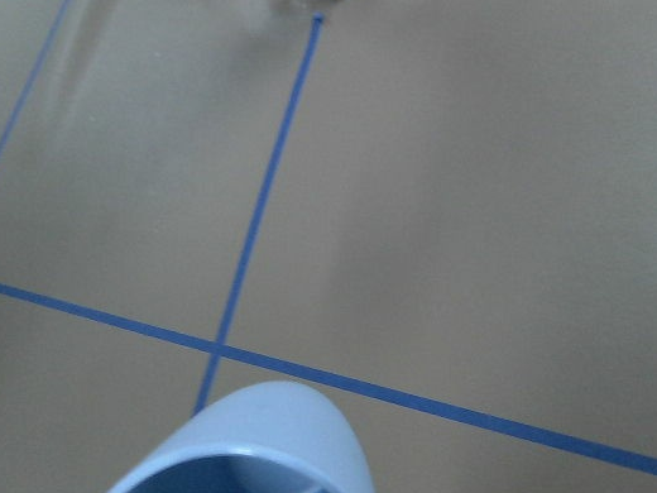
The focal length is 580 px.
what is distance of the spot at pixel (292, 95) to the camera 22.9 in
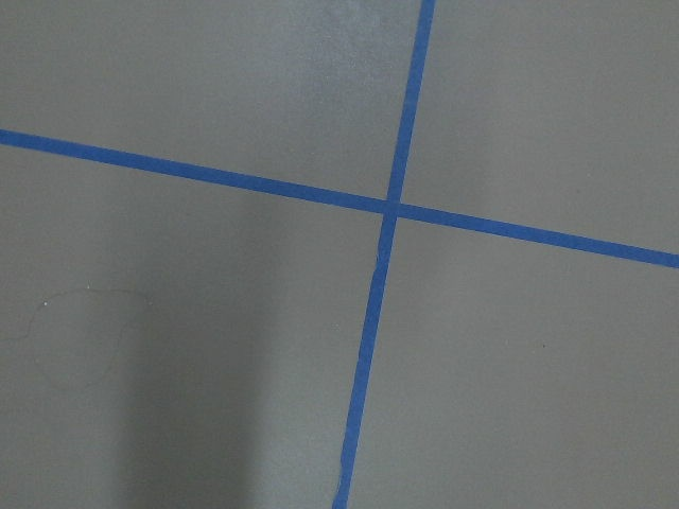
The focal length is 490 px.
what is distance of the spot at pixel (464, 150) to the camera 14.1 in
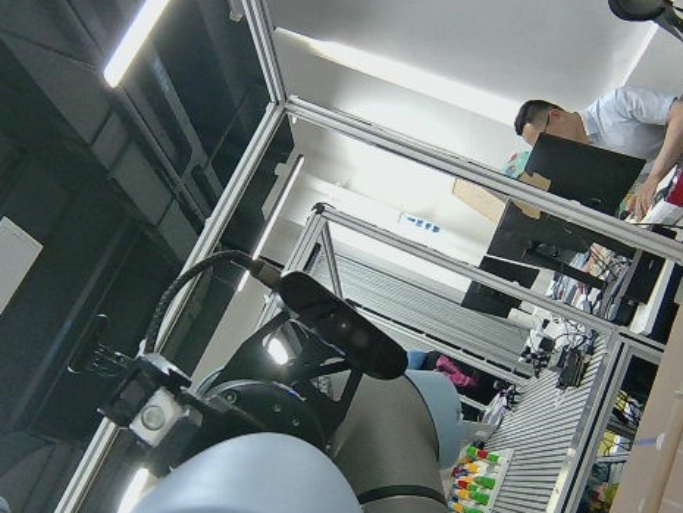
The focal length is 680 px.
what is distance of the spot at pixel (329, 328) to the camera 16.7 in
